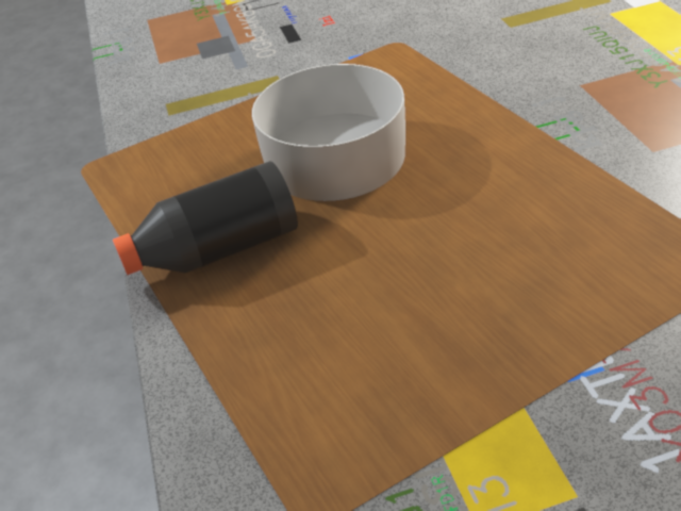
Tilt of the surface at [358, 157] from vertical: 1 deg
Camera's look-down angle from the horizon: 42 deg
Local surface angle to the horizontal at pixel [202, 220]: 45 deg
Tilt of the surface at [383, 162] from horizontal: 87 deg
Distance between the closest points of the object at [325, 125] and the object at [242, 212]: 0.6 inches
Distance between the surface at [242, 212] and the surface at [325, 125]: 7.4 inches
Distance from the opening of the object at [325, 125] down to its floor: 2.0 inches
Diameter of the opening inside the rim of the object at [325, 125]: 5.2 inches
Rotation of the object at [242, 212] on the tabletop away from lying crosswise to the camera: 26 deg
